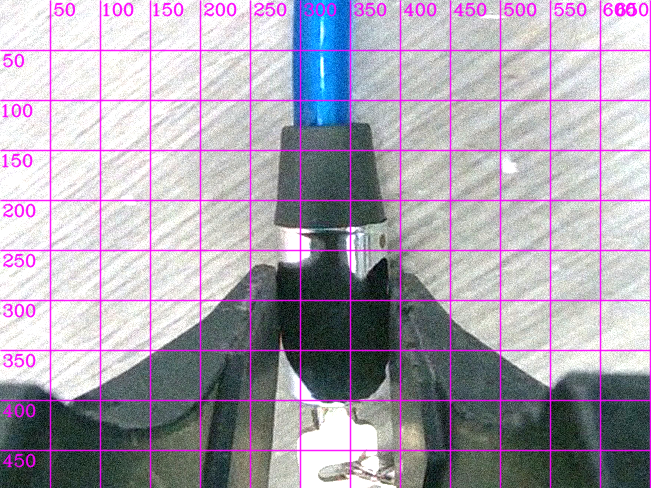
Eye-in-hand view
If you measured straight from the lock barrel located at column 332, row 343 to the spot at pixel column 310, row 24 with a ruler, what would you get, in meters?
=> 0.068 metres.
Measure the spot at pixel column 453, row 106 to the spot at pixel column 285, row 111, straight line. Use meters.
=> 0.039 metres.
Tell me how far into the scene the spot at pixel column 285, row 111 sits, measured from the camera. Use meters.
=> 0.152 metres.
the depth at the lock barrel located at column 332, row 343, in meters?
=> 0.137 metres.
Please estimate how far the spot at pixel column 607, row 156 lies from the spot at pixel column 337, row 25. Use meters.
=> 0.065 metres.
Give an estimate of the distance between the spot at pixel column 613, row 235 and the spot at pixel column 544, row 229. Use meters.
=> 0.015 metres.
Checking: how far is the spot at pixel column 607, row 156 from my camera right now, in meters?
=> 0.138 metres.
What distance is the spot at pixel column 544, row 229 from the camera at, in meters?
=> 0.144 metres.
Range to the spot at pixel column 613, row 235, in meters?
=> 0.141 metres.
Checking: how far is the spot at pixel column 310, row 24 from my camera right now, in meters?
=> 0.134 metres.
